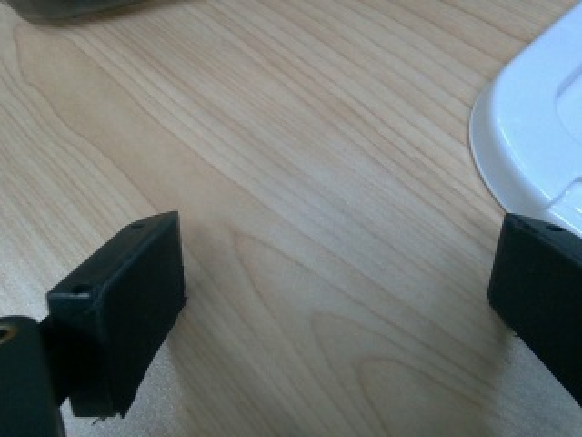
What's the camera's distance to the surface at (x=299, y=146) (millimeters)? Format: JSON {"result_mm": 123}
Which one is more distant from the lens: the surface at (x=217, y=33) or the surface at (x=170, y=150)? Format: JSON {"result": "surface at (x=217, y=33)"}
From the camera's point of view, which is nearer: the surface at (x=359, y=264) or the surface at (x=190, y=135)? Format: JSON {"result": "surface at (x=359, y=264)"}
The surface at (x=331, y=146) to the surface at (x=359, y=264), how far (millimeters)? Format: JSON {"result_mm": 40}
